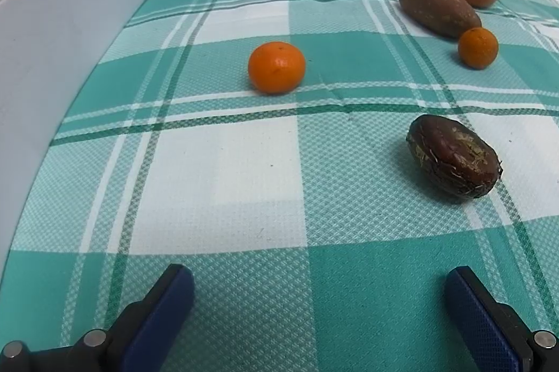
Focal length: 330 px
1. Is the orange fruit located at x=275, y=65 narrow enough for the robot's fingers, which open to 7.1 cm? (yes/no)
yes
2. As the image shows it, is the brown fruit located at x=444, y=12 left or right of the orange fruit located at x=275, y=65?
right
